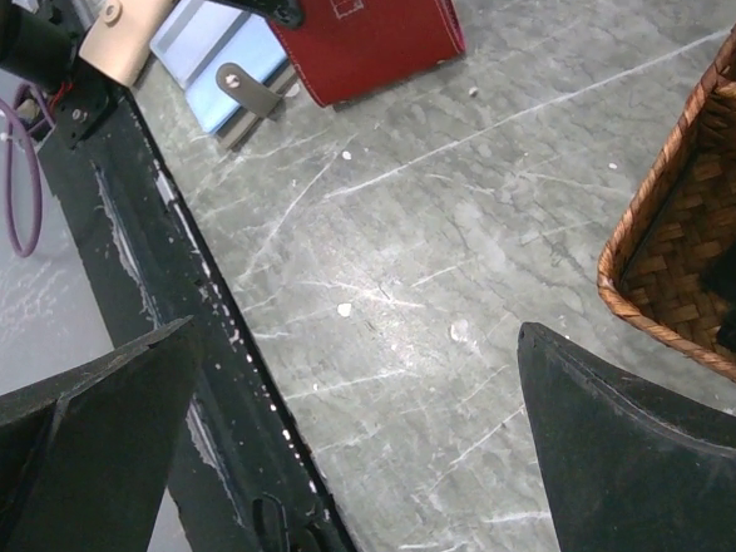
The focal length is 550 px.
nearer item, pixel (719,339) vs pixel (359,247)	pixel (719,339)
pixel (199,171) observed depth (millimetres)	448
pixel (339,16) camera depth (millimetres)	329
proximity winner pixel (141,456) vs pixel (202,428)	pixel (141,456)
